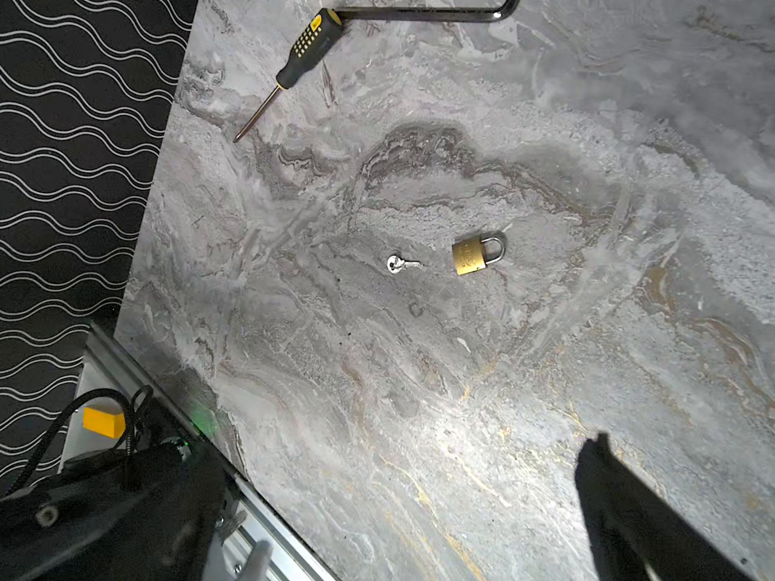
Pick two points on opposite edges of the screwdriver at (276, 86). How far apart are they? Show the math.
Actual size ≈ 18.9 cm
Edge pixels: (234, 139), (337, 14)
Size in the image = √((337 - 234)² + (139 - 14)²) = 162 px
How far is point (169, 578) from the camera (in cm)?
7.8
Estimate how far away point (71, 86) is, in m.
0.515
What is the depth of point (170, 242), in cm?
53.3
